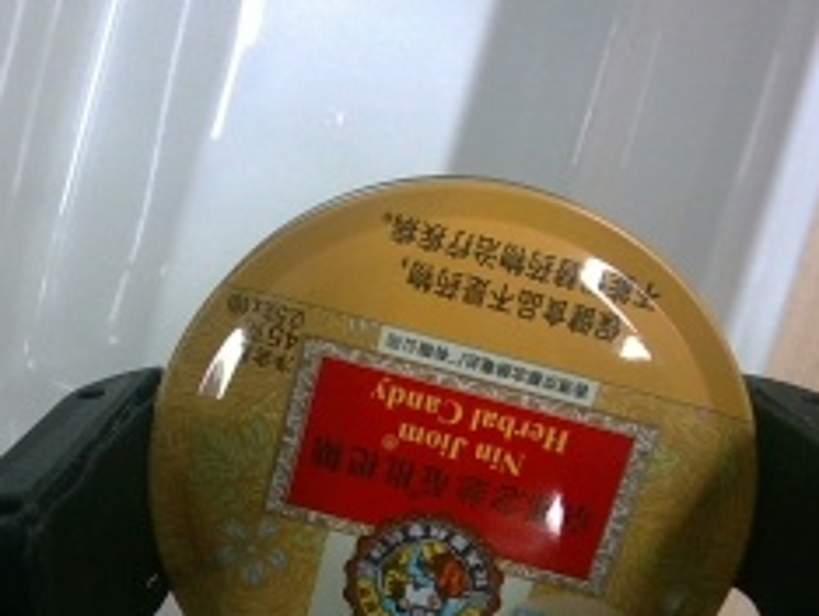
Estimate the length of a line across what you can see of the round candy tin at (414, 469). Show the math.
True span: about 6.6 cm
Endpoints: (152, 469), (750, 469)
Span in pixels = 750 - 152 = 598 px
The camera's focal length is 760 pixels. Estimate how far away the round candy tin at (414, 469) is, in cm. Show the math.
Distance from the camera = focal length * true span / span in pixels = 760 * 6.6 / 598 = 8.4 cm
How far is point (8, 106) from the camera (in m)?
0.232
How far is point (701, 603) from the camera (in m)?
0.085
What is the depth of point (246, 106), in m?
0.236
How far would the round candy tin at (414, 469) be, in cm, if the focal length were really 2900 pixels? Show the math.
Distance from the camera = focal length * true span / span in pixels = 2900 * 6.6 / 598 = 32.0 cm
